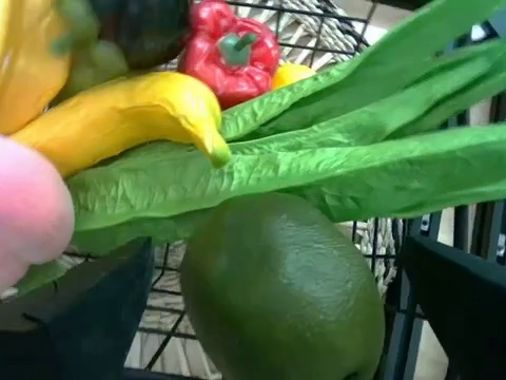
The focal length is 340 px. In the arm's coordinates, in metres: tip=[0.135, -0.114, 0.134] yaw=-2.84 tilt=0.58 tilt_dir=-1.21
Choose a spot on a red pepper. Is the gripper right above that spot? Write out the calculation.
Red pepper: at (231, 50)
Spot straight below the gripper: (283, 247)
Error right in the image: about -0.026 m
Error up in the image: about 0.120 m
Image right, in the arm's axes = (cos(yaw), sin(yaw)) = (cos(-2.84), sin(-2.84)) = (-0.955, -0.297)
Image up, in the arm's axes = (-sin(yaw), cos(yaw)) = (0.297, -0.955)
Move = error right * image right + error up * image up = -0.026 * (-0.955, -0.297) + 0.120 * (0.297, -0.955) = (0.060, -0.107) m
Target = tip + move = (0.135, -0.114) + (0.060, -0.107) = (0.195, -0.221) m
Length of the move = sqrt(0.060^2 + (-0.107)^2) = 0.123 m
Lined up (within 0.02 m)? 0.123 >= 0.02, so no
